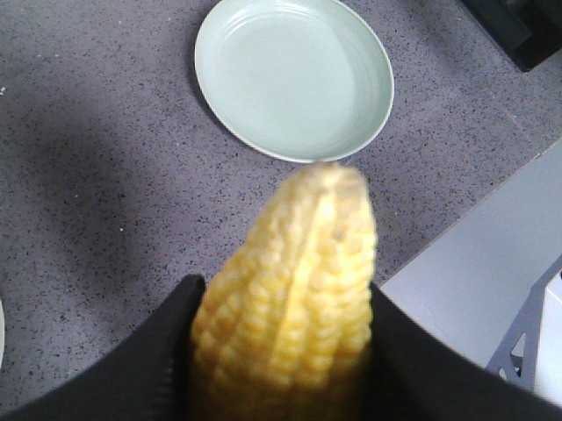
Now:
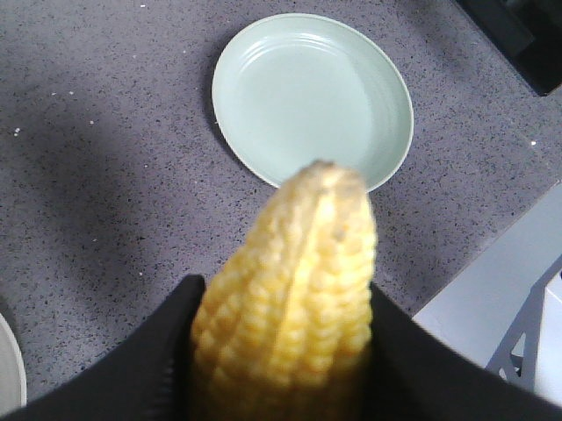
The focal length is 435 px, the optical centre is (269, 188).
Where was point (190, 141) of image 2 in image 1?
[172, 105]
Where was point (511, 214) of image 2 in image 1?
[490, 184]
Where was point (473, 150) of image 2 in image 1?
[454, 122]
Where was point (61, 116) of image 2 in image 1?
[45, 77]
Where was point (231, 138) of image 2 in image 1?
[214, 103]
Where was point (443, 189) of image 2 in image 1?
[423, 158]
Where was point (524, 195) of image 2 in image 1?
[504, 166]
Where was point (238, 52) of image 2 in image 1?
[222, 19]
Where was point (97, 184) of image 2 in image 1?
[80, 143]
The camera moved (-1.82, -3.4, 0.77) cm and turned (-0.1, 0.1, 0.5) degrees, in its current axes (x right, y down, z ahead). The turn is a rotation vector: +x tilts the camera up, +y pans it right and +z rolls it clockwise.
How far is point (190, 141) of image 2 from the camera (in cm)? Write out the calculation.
Same point in image 1: (172, 105)
Lens distortion: small
Corrected for the turn = (172, 105) rotated by (0.1, -0.1, -0.5) degrees = (170, 105)
Shift in y = 105 - 141 = -36 px
Pixels from centre = 105 - 188 = -83 px
Depth = (focal length * move down - pixels from centre * move ahead) / shift = (435 * (-3.4) - (-83) * 0.77) / (-36) = (-1479 - (-63.91)) / (-36) = -1415.09 / (-36) = 39.3 cm
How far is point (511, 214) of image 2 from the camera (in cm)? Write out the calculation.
Same point in image 1: (490, 184)
Lens distortion: small
Corrected for the turn = (490, 184) rotated by (0.1, -0.1, -0.5) degrees = (489, 181)
Shift in y = 181 - 214 = -33 px
Pixels from centre = 181 - 188 = -7 px
Depth = (focal length * move down - pixels from centre * move ahead) / shift = (435 * (-3.4) - (-7) * 0.77) / (-33) = (-1479 - (-5.39)) / (-33) = -1473.61 / (-33) = 44.7 cm
